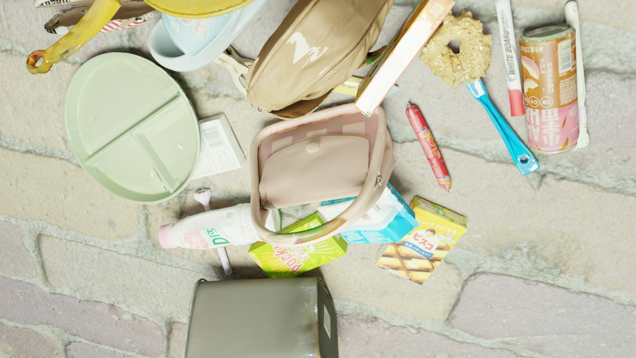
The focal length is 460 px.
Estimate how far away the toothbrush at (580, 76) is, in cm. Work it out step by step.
Opposite edges: (572, 0), (581, 148)
Actual size across the line of sight ≈ 18.0 cm
Size in the image = √((581 − 572)² + (148 − 0)²) = 148 px
Distance = focal length × actual size / size in the image = 460 × 18.0 / 148 = 55.9 cm
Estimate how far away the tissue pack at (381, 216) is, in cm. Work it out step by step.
Opposite edges: (323, 220), (401, 196)
Actual size across the line of sight ≈ 12.0 cm
Size in the image = √((401 − 323)² + (220 − 196)²) = 82 px
Distance = focal length × actual size / size in the image = 460 × 12.0 / 82 = 67.3 cm
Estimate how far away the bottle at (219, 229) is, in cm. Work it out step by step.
Opposite edges: (158, 234), (280, 220)
Actual size across the line of sight ≈ 19.9 cm
Size in the image = √((280 − 158)² + (234 − 220)²) = 123 px
Distance = focal length × actual size / size in the image = 460 × 19.9 / 123 = 74.4 cm
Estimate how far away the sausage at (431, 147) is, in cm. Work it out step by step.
Opposite edges: (408, 102), (449, 189)
Actual size across the line of sight ≈ 13.4 cm
Size in the image = √((449 − 408)² + (189 − 102)²) = 96 px
Distance = focal length × actual size / size in the image = 460 × 13.4 / 96 = 64.2 cm
